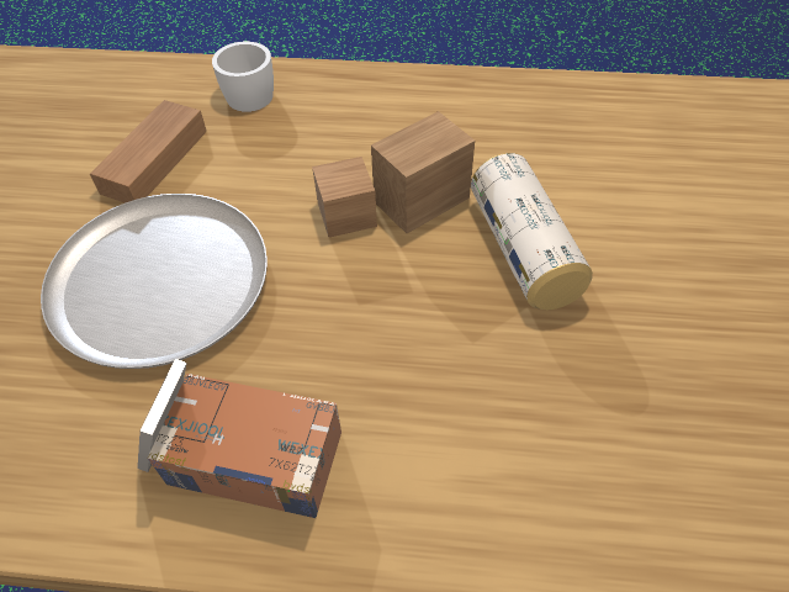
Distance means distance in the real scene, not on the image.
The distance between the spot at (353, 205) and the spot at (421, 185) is 5.9 cm.
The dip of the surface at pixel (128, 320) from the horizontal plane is 0 deg.
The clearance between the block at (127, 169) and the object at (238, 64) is 3.7 cm.
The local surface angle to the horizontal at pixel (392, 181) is 90 deg.
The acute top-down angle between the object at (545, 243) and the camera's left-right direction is 74 deg.
